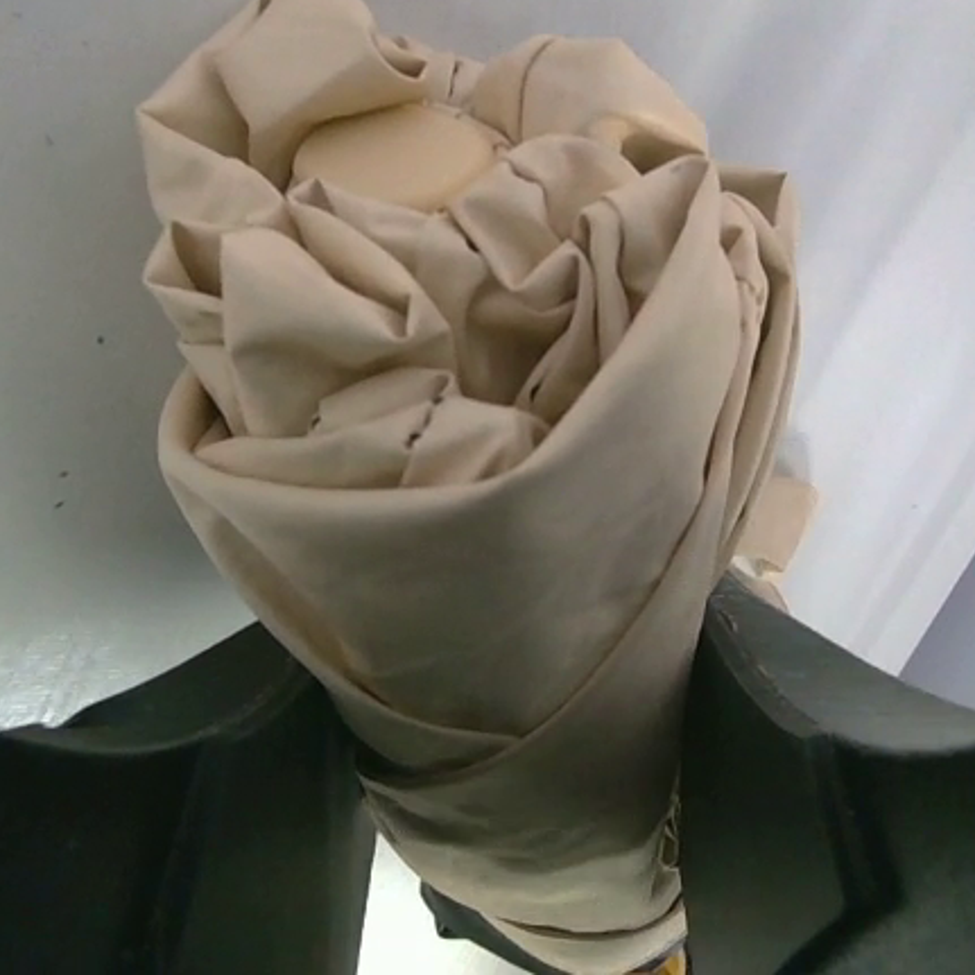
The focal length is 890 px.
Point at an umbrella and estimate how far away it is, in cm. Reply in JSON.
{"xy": [480, 342], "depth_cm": 8.7}
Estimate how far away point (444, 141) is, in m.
0.092
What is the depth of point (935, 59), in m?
0.208
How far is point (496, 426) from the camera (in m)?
0.081
